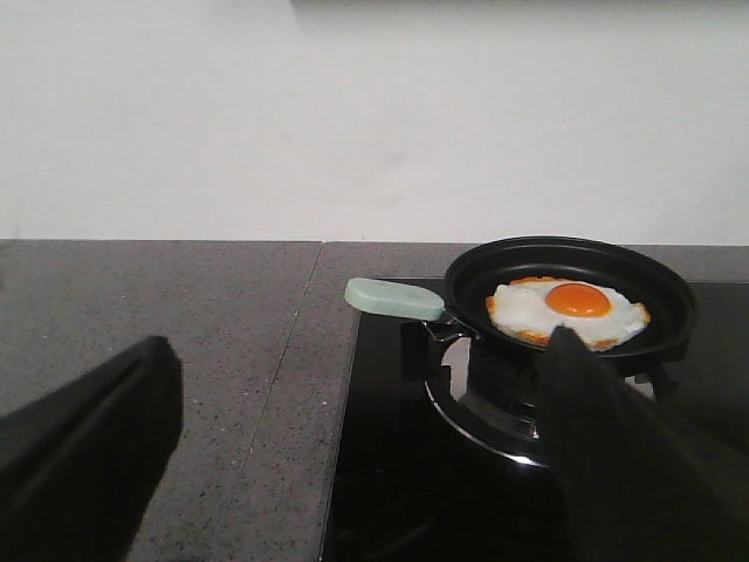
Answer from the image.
> If the egg @ (529,307) and the pale green handle swapped places, on which side of the pale green handle would the egg @ (529,307) then be in the image, right or left?
left
> In this photo, which edge of the pale green handle faces toward the egg @ (529,307): right or left?
right
